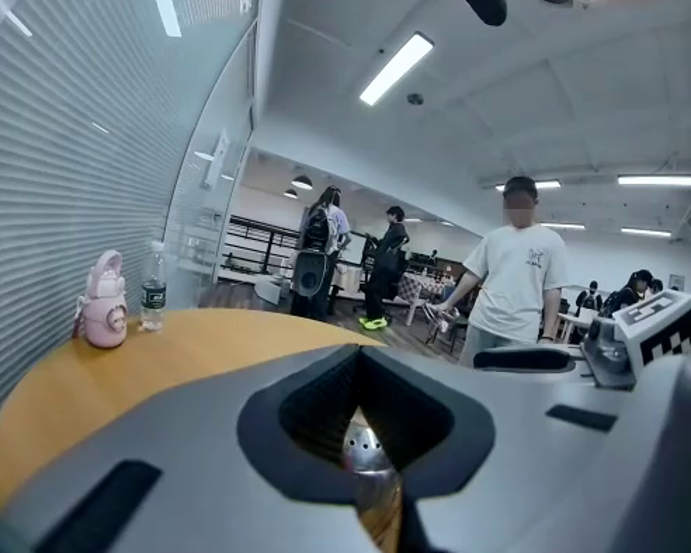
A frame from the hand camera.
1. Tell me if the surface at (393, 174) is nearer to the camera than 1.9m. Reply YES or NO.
NO.
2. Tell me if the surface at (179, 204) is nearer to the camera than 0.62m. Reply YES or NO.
NO.
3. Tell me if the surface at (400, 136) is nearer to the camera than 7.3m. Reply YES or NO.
YES.
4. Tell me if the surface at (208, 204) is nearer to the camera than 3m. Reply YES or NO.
YES.
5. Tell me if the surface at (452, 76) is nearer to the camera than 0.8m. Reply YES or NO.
NO.
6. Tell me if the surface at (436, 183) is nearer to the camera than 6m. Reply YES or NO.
YES.
